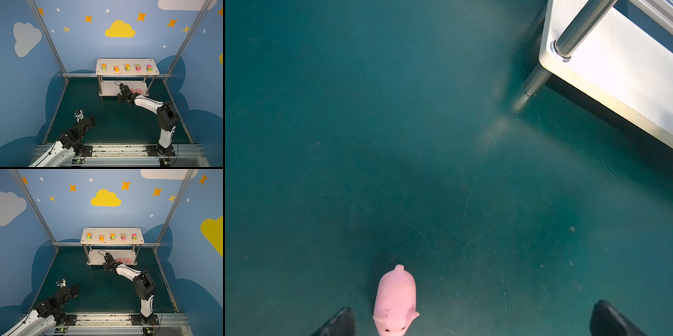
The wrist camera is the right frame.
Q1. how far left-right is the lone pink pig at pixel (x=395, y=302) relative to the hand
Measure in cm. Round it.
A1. Something like 5 cm left.

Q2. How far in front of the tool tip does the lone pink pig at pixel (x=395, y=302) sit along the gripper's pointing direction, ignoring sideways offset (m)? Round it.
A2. That'd be 0.06 m.

